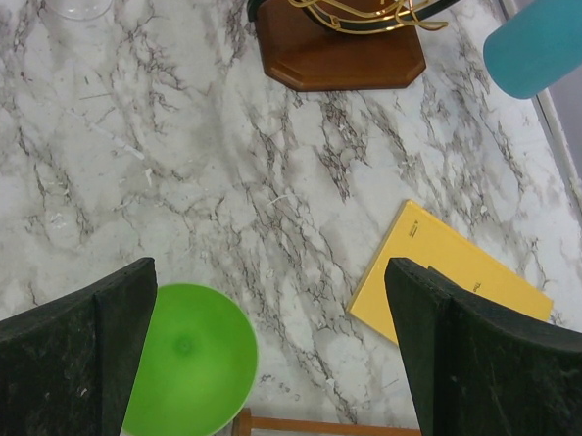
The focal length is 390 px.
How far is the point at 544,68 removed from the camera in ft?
1.202

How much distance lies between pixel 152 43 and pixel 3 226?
0.787 ft

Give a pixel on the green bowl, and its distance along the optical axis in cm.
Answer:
(184,372), 28.1 cm

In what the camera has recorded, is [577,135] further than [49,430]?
Yes

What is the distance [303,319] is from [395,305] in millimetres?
262

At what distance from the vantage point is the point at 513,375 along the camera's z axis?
0.069 metres

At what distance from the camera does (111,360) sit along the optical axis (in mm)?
108

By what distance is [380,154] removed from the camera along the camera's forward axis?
0.459 m

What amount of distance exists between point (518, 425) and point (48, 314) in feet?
0.336

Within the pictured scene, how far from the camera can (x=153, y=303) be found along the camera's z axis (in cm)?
14.5

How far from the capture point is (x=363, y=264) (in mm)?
420

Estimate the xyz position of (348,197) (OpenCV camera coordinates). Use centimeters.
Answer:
(6.4, -2.3, 43.5)

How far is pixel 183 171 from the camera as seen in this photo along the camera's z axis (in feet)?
1.296

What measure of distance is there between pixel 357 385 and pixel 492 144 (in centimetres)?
35.3

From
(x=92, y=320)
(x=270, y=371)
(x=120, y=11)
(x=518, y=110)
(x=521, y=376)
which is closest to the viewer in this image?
(x=521, y=376)

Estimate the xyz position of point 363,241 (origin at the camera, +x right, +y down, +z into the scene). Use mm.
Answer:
(79, 26, 426)

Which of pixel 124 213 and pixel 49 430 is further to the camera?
pixel 124 213

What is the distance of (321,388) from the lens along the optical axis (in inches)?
14.86
